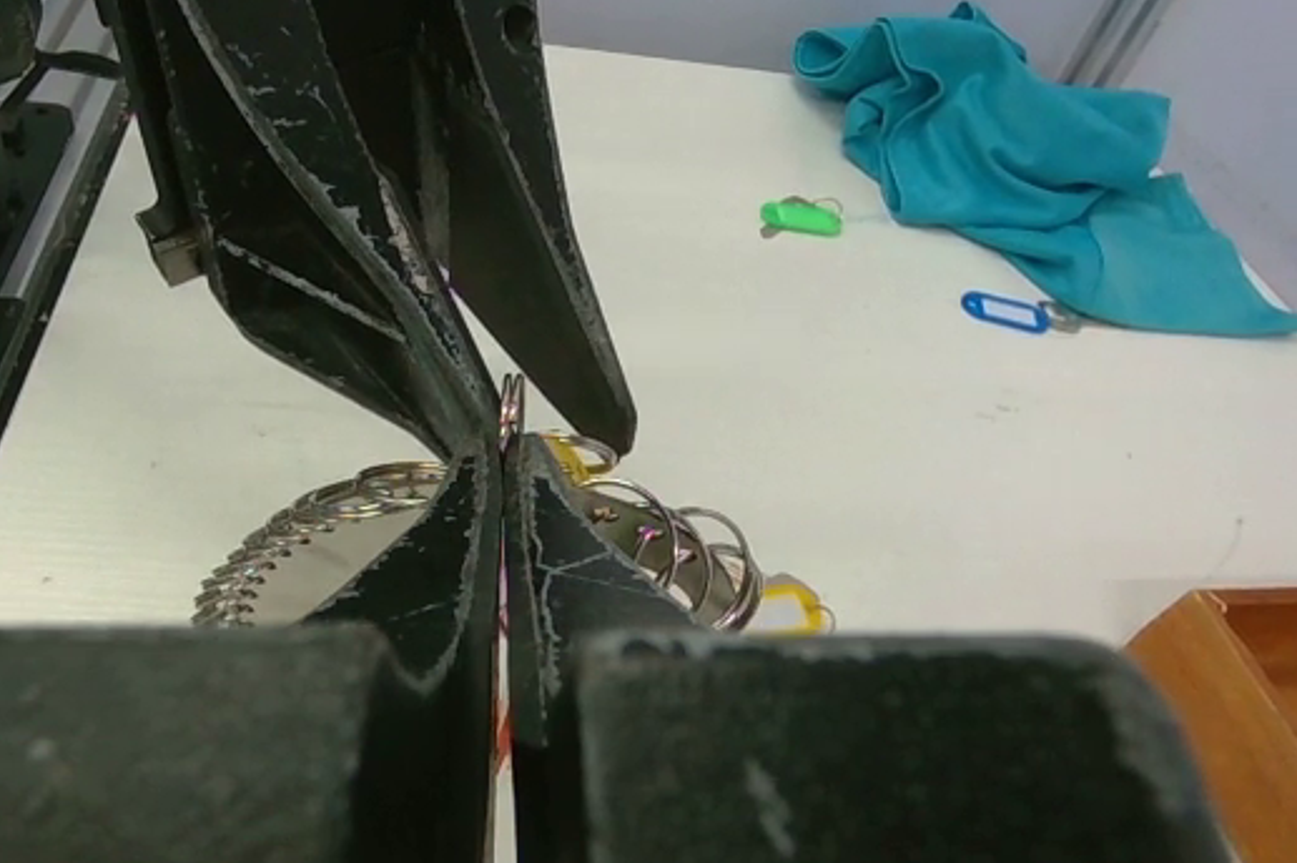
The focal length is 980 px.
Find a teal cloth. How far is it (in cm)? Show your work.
Location: (979, 149)
Edge pixels: (797, 42), (1241, 265)
Span in the image = √((1241 − 797)² + (265 − 42)²) = 497 px
Real span ≈ 31.2 cm
Distance = focal length × real span ÷ span in the image = 980 × 31.2 ÷ 497 = 61.5 cm
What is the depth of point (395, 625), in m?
0.077
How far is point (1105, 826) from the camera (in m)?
0.030
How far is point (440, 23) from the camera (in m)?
0.174
